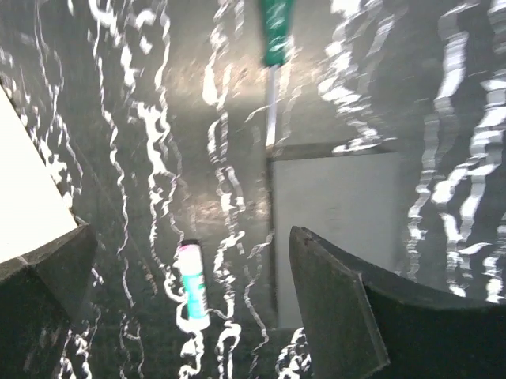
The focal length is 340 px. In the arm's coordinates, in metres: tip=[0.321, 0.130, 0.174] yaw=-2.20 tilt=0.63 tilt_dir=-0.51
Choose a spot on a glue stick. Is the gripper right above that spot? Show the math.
Glue stick: at (190, 268)
Spot straight below the gripper: (214, 168)
Error right in the image ≈ -0.021 m
Error up in the image ≈ -0.092 m
Image right, in the arm's axes = (cos(yaw), sin(yaw)) = (cos(-2.20), sin(-2.20)) = (-0.589, -0.808)
Image up, in the arm's axes = (-sin(yaw), cos(yaw)) = (0.808, -0.589)
Move = error right × image right + error up × image up = -0.021 × (-0.589, -0.808) + (-0.092) × (0.808, -0.589) = (-0.062, 0.071) m
Target = tip + move = (0.321, 0.130) + (-0.062, 0.071) = (0.259, 0.201) m
Length of the move = √((-0.062)² + 0.071²) = 0.094 m
Lined up (within 0.02 m)? 0.094 ≥ 0.02, so no
